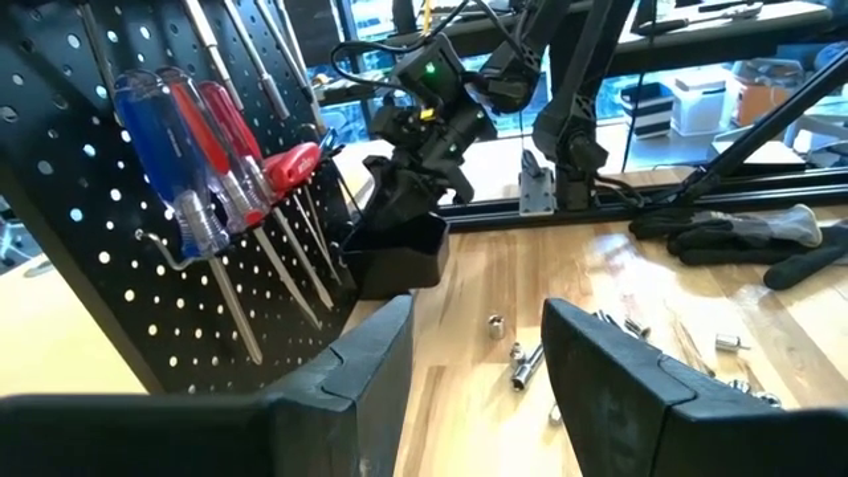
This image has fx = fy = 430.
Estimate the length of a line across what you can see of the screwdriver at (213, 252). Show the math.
Actual size ~ 20.4 cm
Edge pixels: (130, 72), (262, 356)
Apparent size = sqrt((262 - 130)**2 + (356 - 72)**2) = 313 px
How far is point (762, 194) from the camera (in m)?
0.57
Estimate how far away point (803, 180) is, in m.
0.58
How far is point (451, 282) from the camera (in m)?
0.56
